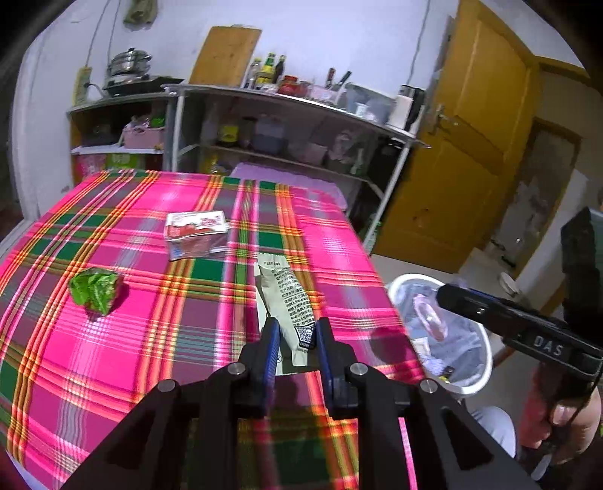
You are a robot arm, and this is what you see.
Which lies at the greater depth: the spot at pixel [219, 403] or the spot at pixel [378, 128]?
the spot at pixel [378, 128]
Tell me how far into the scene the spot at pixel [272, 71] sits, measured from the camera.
around 92 centimetres
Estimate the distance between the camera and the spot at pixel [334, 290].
around 27 centimetres
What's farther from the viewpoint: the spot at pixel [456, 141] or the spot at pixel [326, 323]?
the spot at pixel [456, 141]
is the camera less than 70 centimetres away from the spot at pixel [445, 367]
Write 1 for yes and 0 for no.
1
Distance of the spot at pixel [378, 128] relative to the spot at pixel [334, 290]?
around 91 centimetres
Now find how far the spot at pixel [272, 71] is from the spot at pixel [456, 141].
around 106 centimetres
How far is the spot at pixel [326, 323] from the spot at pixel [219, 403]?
around 7 centimetres
